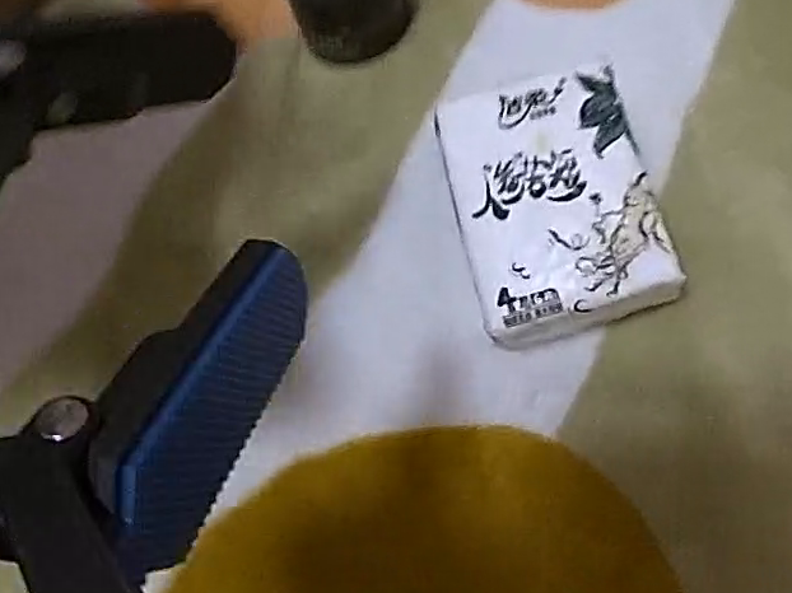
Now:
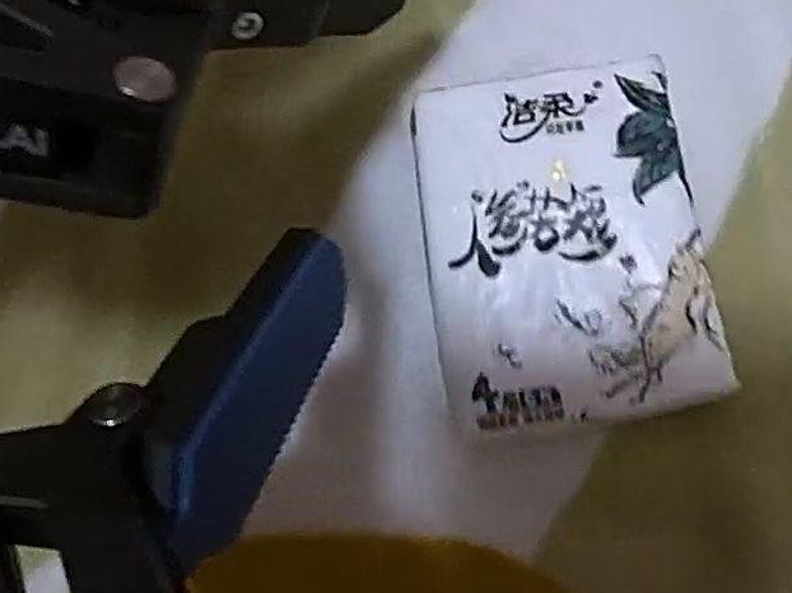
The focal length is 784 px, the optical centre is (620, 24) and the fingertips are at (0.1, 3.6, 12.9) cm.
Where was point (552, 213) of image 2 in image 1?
[540, 172]
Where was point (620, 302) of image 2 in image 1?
[593, 225]
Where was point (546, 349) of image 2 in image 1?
[546, 263]
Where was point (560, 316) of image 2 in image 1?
[553, 240]
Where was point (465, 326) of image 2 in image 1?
[488, 256]
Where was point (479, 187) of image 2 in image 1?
[488, 161]
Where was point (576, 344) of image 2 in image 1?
[566, 257]
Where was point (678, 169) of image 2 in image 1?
[625, 132]
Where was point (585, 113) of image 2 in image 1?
[556, 101]
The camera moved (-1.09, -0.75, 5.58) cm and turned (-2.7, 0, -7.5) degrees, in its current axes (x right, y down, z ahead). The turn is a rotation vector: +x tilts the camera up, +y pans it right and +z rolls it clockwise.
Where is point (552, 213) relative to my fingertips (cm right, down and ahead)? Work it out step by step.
Match in image 1: (540, 172)
Lens distortion: small
Corrected for the turn = (540, 172) rotated by (2.7, 0, 7.5) degrees = (524, 123)
Shift in y = 123 − 213 = -90 px
Pixels from centre = 123 − 24 = 99 px
Depth = (focal length × move down − pixels from centre × move ahead) ÷ shift = (784 × (-0.75) − 99 × 5.58) ÷ (-90) = (-588 − 552.42) ÷ (-90) = -1140.42 ÷ (-90) = 12.7 cm
Right of the camera = (x − centre x) × depth ÷ focal length = (552 − 620) × 12.7 ÷ 784 = -1.1 cm
Down from the camera = (y − centre y) × depth ÷ focal length = (213 − 24) × 12.7 ÷ 784 = 3.1 cm
From the fingertips = (right, down, depth) − fingertips = (-1.1, 3.1, 12.7) − (0.1, 3.6, 12.9) = (-1.2, -0.5, -0.2) cm
Is that point where the fingertips would close? yes
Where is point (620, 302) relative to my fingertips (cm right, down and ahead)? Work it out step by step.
Match in image 1: (593, 225)
Lens distortion: small
Corrected for the turn = (593, 225) rotated by (2.7, 0, 7.5) degrees = (570, 181)
Shift in y = 181 − 302 = -121 px
Pixels from centre = 181 − 24 = 157 px
Depth = (focal length × move down − pixels from centre × move ahead) ÷ shift = (784 × (-0.75) − 157 × 5.58) ÷ (-121) = (-588 − 876.06) ÷ (-121) = -1464.06 ÷ (-121) = 12.1 cm
Right of the camera ≈ 0.0 cm
Down from the camera ≈ 4.5 cm
From the fingertips = (right, down, depth) − fingertips = (0.0, 4.5, 12.1) − (0.1, 3.6, 12.9) = (-0.1, 0.9, -0.8) cm
Is that point where the fingertips would close? yes
